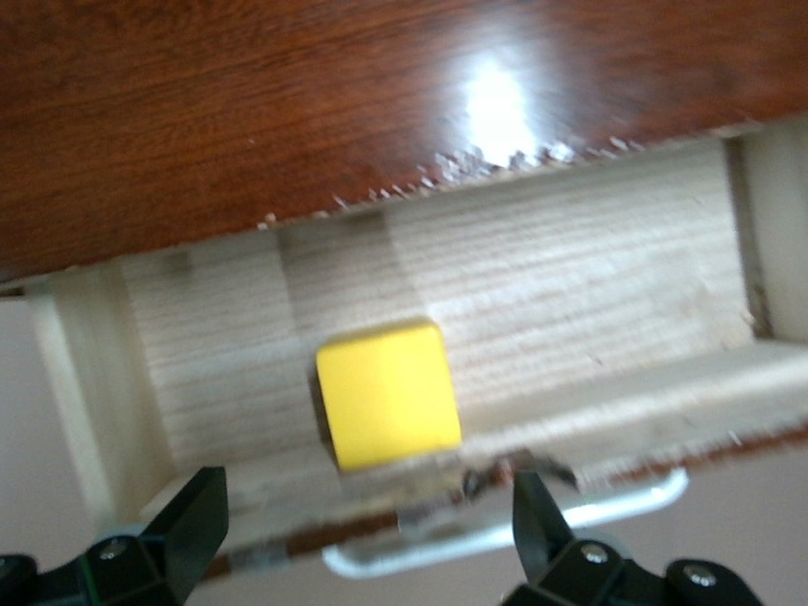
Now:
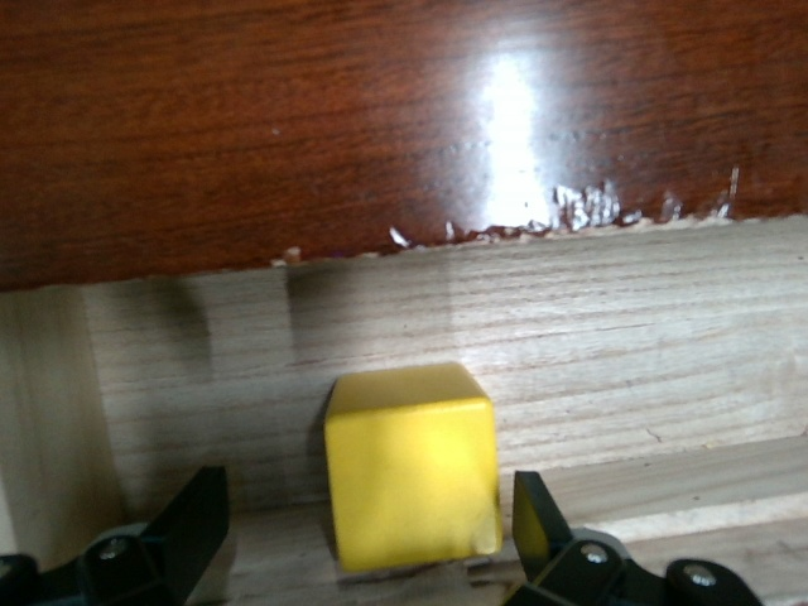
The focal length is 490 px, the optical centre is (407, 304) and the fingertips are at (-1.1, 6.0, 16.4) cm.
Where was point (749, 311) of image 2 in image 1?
[660, 248]
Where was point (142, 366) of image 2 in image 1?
[177, 343]
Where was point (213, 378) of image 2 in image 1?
[233, 347]
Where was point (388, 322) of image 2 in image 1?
[365, 288]
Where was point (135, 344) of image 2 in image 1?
[171, 326]
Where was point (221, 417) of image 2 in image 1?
[242, 377]
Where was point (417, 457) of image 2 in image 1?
[388, 374]
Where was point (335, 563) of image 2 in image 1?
[336, 467]
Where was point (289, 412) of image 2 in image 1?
[295, 368]
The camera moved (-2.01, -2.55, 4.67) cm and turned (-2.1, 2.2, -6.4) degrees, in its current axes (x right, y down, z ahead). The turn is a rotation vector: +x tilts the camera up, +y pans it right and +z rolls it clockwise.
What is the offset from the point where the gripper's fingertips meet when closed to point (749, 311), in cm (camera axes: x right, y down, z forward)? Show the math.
In image 1: (660, 248)
Lens distortion: small
Corrected for the turn = (660, 248) rotated by (2.1, -2.2, 6.4) degrees = (643, 258)
Shift in x = 643 - 749 = -106 px
Pixels from centre = 643 - 407 = 236 px
Depth = (focal length * move right - pixels from centre * move ahead) / shift = (490 * (-2.01) - 236 * 4.67) / (-106) = (-984.9 - 1102.12) / (-106) = -2087.02 / (-106) = 19.7 cm
Right of the camera ~ 14.0 cm
Down from the camera ~ 0.3 cm
From the fingertips = (right, down, depth) - fingertips = (14.0, 0.3, 19.7) - (-1.1, 6.0, 16.4) = (15.1, -5.7, 3.3) cm
Between the fingers? no
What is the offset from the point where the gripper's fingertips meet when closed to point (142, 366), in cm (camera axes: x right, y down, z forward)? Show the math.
In image 1: (177, 343)
Lens distortion: small
Corrected for the turn = (177, 343) rotated by (2.1, -2.2, 6.4) degrees = (152, 298)
Shift in y = 298 - 366 = -68 px
Pixels from centre = 298 - 304 = -6 px
Depth = (focal length * move down - pixels from centre * move ahead) / shift = (490 * (-2.55) - (-6) * 4.67) / (-68) = (-1249.5 - (-28.02)) / (-68) = -1221.48 / (-68) = 18.0 cm
Right of the camera = (x - centre x) * depth / focal length = (142 - 407) * 18.0 / 490 = -9.7 cm
Down from the camera = (y - centre y) * depth / focal length = (366 - 304) * 18.0 / 490 = 2.3 cm
From the fingertips = (right, down, depth) - fingertips = (-9.7, 2.3, 18.0) - (-1.1, 6.0, 16.4) = (-8.6, -3.7, 1.6) cm
Between the fingers? no
